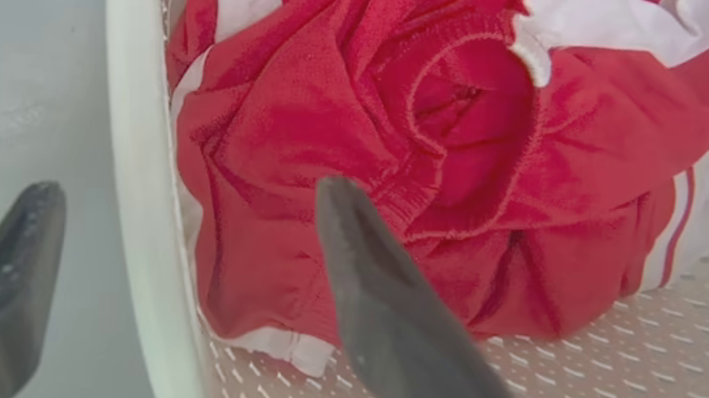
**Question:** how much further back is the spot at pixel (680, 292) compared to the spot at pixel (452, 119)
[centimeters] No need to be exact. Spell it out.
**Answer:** seven centimetres

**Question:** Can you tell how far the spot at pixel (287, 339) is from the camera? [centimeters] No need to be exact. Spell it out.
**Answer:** twenty-five centimetres

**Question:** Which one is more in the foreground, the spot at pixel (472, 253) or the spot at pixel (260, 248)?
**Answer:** the spot at pixel (260, 248)

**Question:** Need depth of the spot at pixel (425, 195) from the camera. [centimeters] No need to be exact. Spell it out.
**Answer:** twenty-seven centimetres

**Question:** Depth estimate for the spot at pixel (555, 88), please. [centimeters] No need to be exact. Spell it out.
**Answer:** twenty-seven centimetres

